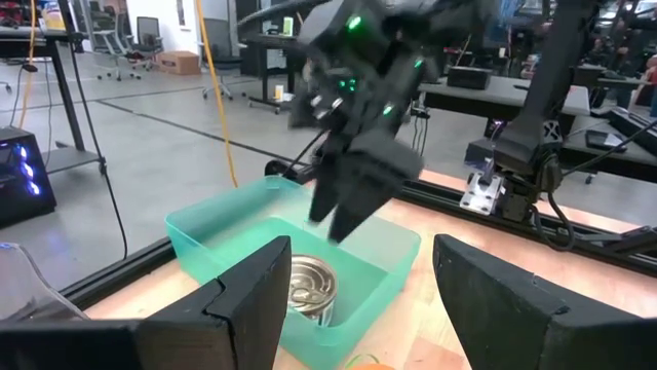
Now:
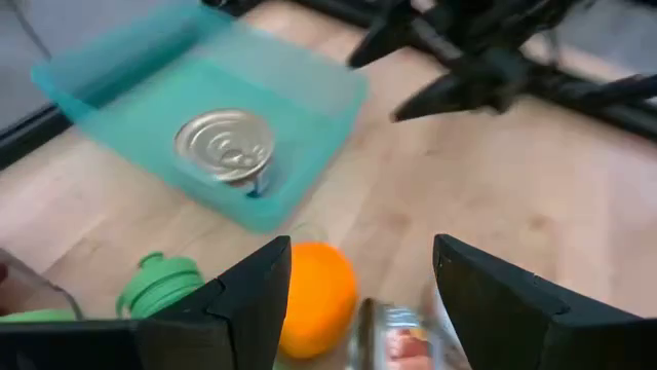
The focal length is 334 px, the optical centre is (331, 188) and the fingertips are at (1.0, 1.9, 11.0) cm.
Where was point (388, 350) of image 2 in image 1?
out of view
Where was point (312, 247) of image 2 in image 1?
[368, 365]
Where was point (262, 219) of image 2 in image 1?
[323, 348]
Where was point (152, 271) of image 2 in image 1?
out of view
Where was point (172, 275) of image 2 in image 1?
out of view
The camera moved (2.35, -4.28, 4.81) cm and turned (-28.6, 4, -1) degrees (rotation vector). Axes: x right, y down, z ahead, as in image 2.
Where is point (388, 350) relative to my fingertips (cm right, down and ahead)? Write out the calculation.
Match in image 1: out of view, so can't triangulate
Depth by eye ≈ 17.8 cm
Right of the camera = (x - centre x) × depth / focal length = (388 - 331) × 17.8 / 334 = 3.0 cm
Down from the camera = (y - centre y) × depth / focal length = (350 - 188) × 17.8 / 334 = 8.6 cm
From the fingertips = (right, down, depth) - fingertips = (3.0, 8.6, 17.8) - (1.0, 1.9, 11.0) = (2.0, 6.7, 6.8) cm
Between the fingers? no
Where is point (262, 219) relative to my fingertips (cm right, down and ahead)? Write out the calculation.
Match in image 1: (323, 348)
Lens distortion: small
With the camera's turn undone = (323, 348) rotated by (28.6, -4, 1) degrees = (300, 170)
Shift in y = 170 - 219 = -49 px
Pixels from centre = 170 - 188 = -18 px
Depth = (focal length × move down - pixels from centre × move ahead) / shift = (334 × (-4.28) - (-18) × 4.81) / (-49) = (-1429.52 - (-86.58)) / (-49) = -1342.94 / (-49) = 27.4 cm
Right of the camera = (x - centre x) × depth / focal length = (262 - 331) × 27.4 / 334 = -5.7 cm
Down from the camera = (y - centre y) × depth / focal length = (219 - 188) × 27.4 / 334 = 2.5 cm
From the fingertips = (right, down, depth) - fingertips = (-5.7, 2.5, 27.4) - (1.0, 1.9, 11.0) = (-6.7, 0.6, 16.4) cm
Between the fingers? no
